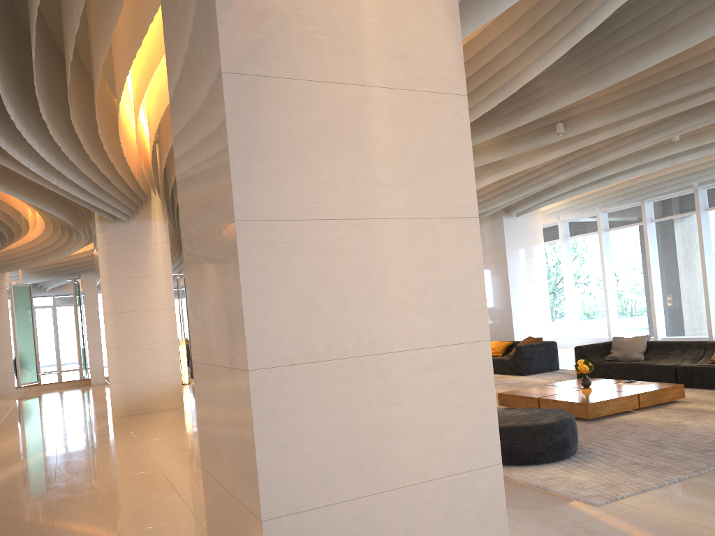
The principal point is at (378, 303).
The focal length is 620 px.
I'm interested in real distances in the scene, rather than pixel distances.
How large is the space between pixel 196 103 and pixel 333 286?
3.87 ft

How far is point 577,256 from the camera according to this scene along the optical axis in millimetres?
16797

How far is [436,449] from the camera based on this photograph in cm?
295

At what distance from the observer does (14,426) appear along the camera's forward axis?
36.9 ft

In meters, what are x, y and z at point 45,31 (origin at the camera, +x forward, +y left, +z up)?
(6.80, 3.66, 2.99)

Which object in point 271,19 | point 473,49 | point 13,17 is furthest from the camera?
point 13,17

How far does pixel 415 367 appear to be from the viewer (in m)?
2.93

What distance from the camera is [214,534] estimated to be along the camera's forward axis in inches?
136

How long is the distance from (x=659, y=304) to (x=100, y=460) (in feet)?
40.6

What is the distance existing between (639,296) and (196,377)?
44.9 feet

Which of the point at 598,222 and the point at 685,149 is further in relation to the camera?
the point at 598,222

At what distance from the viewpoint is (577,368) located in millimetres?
8031

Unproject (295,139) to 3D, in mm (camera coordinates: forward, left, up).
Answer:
(2717, 365, 719)

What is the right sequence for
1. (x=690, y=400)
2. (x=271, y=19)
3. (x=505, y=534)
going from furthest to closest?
(x=690, y=400), (x=505, y=534), (x=271, y=19)

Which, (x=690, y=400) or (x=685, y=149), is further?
(x=685, y=149)

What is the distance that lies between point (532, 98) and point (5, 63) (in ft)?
17.6

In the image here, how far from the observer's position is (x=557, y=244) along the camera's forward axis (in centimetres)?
1743

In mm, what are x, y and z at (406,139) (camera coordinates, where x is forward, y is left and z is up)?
(2975, -133, 787)

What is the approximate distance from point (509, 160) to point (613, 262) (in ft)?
23.3

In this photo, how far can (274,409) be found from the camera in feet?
8.55

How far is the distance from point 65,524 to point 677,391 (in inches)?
262

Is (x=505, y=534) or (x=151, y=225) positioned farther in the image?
(x=151, y=225)

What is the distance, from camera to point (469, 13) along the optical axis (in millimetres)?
4723
